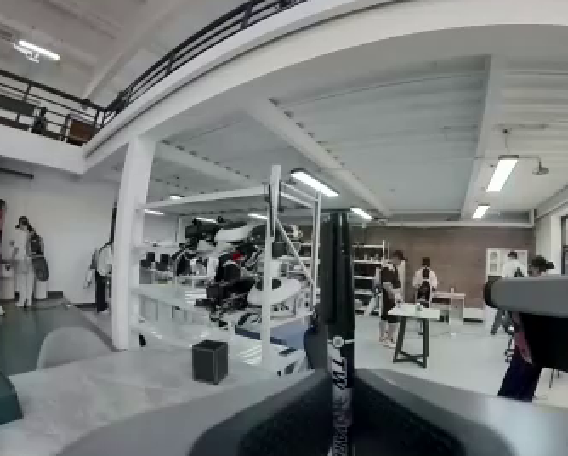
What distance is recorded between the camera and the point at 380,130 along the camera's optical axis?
9.049 feet

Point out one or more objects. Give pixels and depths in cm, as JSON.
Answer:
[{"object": "black marker", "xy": [337, 327], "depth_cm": 9.7}]

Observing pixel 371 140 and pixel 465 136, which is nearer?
pixel 465 136

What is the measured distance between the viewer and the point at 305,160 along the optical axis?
393.1 cm

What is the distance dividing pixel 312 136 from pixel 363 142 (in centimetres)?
65.2

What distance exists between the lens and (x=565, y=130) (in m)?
1.66

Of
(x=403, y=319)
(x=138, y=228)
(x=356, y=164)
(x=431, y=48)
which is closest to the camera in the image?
(x=431, y=48)

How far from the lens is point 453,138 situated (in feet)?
8.36

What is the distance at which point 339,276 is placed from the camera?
0.10 metres

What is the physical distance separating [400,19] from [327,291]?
69.71 inches

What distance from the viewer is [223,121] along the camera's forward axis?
303.5cm

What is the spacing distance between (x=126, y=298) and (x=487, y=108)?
403.8 cm

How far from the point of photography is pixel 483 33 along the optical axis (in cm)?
94.5

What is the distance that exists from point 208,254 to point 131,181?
1.71 m

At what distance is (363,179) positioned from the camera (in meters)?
4.43

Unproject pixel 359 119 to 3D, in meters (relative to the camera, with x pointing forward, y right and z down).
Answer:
(2.627, 0.790, -1.203)

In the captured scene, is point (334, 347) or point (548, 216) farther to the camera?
point (548, 216)

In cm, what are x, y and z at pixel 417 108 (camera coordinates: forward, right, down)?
(219.7, 126.7, -122.5)
